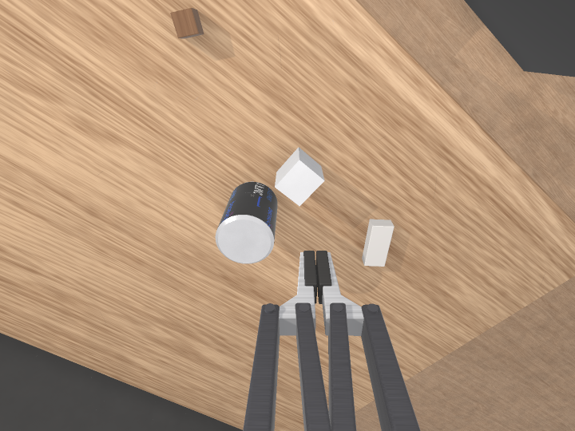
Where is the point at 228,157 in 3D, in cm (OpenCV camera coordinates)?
(-8.5, -8.4, 44.1)

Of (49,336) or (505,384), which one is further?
(505,384)

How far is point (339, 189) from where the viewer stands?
0.463 m

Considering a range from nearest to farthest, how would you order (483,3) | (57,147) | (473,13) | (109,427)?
(57,147), (109,427), (483,3), (473,13)

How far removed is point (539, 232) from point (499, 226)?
69 millimetres

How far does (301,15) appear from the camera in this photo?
0.356m

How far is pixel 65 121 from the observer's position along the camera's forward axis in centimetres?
41.9

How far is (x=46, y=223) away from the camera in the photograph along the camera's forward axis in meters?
0.500

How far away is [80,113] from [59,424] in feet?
1.946

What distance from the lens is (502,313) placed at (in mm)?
585

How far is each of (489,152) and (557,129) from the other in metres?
0.920

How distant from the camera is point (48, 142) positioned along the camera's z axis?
43.4 cm

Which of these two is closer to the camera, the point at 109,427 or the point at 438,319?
the point at 438,319

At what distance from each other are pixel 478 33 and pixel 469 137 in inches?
29.07

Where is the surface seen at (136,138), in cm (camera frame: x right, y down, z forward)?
(-21.2, -10.9, 42.9)

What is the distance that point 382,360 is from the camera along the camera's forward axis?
112mm

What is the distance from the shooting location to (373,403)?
1.874 m
